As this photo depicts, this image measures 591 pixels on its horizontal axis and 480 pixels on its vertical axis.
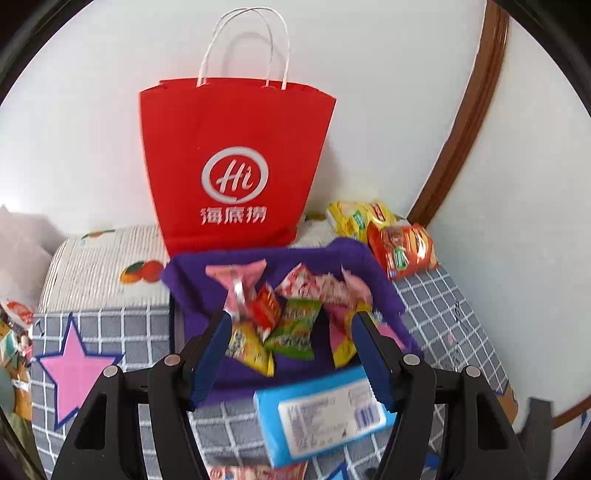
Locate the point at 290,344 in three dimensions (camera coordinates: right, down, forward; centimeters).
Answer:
(-0.2, 10.9, 26.7)

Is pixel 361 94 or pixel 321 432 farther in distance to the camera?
pixel 361 94

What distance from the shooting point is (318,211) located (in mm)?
524

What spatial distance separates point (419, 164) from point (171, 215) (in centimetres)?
60.6

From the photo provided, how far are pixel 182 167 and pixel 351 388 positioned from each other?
319mm

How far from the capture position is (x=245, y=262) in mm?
345

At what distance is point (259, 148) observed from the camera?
0.25 m

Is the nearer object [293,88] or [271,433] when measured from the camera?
[271,433]

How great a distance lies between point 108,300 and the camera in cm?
26.6

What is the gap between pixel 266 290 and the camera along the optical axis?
27.9cm

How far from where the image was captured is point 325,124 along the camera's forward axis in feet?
0.81

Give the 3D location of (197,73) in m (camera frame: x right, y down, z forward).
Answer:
(-0.137, -0.267, 0.229)

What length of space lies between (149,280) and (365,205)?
44.6 centimetres

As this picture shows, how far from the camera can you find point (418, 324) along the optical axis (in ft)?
1.17

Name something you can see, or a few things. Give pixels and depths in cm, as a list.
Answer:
- red paper bag (236, 166): 25.7 cm
- purple cloth (196, 281): 31.6 cm
- blue box (325, 414): 19.2 cm
- checked bedcover (447, 307): 40.4 cm

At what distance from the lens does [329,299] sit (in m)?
0.34

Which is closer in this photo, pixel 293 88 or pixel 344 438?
pixel 344 438

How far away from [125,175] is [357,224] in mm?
449
